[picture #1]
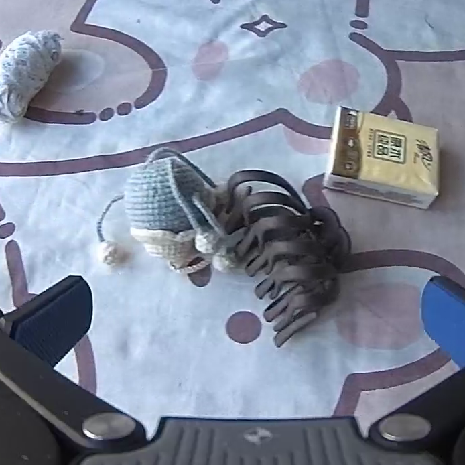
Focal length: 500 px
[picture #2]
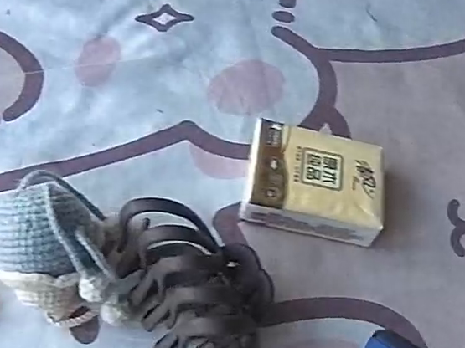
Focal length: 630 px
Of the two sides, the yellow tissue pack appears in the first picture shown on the right.
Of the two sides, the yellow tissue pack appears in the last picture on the right.
